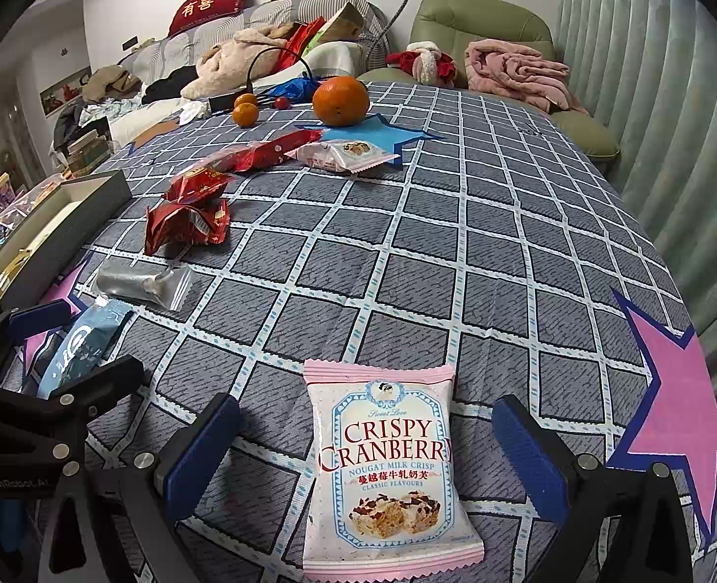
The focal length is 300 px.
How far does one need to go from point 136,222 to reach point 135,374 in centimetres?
15.7

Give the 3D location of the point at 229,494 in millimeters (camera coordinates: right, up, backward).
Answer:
(-46, -71, -82)

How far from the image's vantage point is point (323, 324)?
134 millimetres

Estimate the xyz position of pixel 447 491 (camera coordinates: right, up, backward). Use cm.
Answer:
(2.6, -5.9, -7.2)

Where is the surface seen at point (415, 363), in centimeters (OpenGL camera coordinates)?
(2.4, -2.9, -12.1)

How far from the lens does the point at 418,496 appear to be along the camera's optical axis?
71mm

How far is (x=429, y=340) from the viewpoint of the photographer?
128 millimetres

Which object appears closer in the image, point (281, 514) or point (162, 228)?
point (281, 514)

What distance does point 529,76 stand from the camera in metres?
0.783

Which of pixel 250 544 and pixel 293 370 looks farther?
pixel 293 370

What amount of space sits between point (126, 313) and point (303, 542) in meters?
0.149

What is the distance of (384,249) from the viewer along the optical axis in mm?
164

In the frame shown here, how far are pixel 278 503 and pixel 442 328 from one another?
0.325 ft

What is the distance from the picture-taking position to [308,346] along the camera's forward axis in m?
0.127

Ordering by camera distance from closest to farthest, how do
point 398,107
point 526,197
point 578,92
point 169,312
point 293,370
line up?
1. point 293,370
2. point 169,312
3. point 526,197
4. point 398,107
5. point 578,92

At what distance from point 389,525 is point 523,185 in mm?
261

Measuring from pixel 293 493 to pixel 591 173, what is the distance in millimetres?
414

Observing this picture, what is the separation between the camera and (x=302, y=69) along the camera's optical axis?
896 mm

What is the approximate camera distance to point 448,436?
3.41 inches

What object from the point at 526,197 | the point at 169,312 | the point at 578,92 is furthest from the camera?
the point at 578,92

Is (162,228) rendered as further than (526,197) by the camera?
No

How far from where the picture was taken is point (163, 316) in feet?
0.452

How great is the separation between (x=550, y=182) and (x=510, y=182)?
0.176ft
